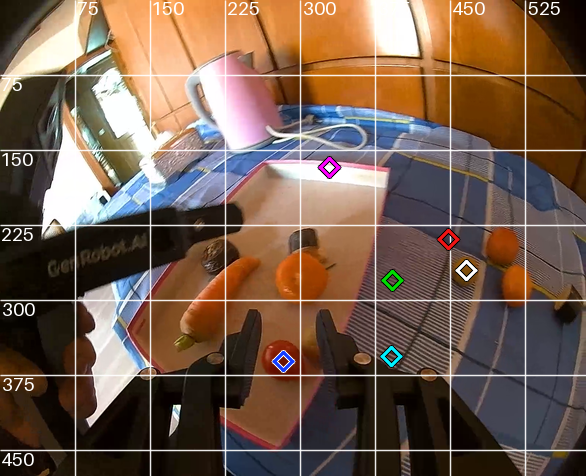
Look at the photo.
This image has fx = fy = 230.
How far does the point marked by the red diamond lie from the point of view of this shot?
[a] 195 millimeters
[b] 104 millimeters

[a] 195 millimeters

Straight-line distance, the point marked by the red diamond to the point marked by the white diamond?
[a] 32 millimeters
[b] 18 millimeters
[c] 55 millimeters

[c] 55 millimeters

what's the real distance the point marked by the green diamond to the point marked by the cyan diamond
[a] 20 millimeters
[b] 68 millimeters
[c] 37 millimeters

[b] 68 millimeters

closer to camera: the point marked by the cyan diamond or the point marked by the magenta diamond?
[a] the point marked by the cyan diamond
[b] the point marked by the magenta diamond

[a] the point marked by the cyan diamond

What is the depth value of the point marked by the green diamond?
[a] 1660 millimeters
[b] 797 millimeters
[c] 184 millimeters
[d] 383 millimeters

[c] 184 millimeters

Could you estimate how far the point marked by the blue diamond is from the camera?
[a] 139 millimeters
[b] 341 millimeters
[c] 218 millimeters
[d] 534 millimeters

[a] 139 millimeters

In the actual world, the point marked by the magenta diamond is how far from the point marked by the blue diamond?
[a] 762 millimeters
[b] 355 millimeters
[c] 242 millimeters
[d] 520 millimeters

[c] 242 millimeters

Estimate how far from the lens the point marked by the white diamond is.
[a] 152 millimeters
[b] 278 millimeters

[a] 152 millimeters

